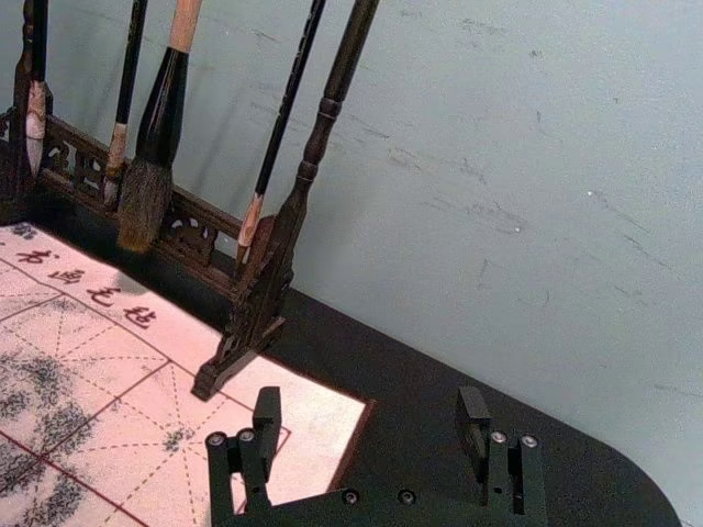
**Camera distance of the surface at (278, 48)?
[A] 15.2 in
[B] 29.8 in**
[A]

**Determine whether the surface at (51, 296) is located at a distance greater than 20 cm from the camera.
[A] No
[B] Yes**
[B]

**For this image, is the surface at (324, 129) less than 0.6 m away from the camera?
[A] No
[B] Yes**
[B]

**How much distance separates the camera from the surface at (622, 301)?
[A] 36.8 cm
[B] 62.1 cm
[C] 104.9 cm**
[A]

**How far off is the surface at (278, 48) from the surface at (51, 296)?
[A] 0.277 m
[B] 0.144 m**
[A]

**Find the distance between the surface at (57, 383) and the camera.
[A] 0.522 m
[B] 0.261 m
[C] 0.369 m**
[B]

